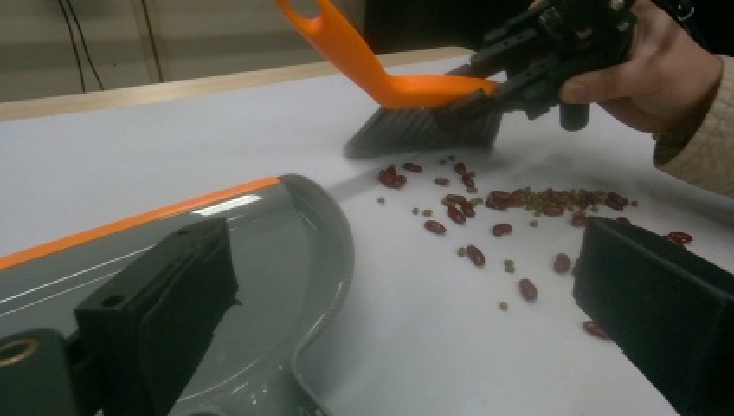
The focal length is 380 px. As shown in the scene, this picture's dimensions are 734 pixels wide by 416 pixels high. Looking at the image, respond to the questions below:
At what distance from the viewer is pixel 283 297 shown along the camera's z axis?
0.640 feet

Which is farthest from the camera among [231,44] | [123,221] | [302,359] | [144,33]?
[231,44]

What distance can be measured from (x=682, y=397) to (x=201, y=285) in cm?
8.9

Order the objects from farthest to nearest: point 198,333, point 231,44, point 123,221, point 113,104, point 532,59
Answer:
point 231,44, point 113,104, point 532,59, point 123,221, point 198,333

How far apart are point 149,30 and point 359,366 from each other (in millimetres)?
1444

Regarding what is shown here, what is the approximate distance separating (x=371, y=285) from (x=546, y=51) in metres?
0.210

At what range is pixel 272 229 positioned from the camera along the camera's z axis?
0.232 m

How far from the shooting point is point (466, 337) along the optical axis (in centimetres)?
18.9

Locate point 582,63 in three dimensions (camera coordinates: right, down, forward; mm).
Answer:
(138, -93, 239)

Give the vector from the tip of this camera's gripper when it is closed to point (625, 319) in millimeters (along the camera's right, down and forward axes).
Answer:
(44, 15, -37)

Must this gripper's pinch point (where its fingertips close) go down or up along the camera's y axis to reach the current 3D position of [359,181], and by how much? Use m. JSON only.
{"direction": "up", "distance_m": 0.028}

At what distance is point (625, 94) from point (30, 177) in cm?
40.0

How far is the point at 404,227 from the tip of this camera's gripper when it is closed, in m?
0.137

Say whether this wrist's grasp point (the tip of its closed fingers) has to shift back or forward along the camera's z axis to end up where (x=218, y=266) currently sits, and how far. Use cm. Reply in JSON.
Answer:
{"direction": "back", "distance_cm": 3.4}

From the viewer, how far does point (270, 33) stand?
1505 mm

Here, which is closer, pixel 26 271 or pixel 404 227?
pixel 26 271

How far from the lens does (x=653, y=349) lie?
7.0cm

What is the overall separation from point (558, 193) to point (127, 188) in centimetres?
31.8

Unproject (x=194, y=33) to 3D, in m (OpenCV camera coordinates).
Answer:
(-0.615, -0.621, 1.330)

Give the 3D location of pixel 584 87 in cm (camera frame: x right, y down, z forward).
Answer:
(14.1, -7.8, 24.2)

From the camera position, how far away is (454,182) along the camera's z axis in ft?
0.982

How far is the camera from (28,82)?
107.4 centimetres

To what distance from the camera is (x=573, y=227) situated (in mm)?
269

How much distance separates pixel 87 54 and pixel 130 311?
1.430m

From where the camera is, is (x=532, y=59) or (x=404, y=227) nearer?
(x=404, y=227)

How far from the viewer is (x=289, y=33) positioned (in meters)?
1.559

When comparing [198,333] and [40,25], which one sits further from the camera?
[40,25]
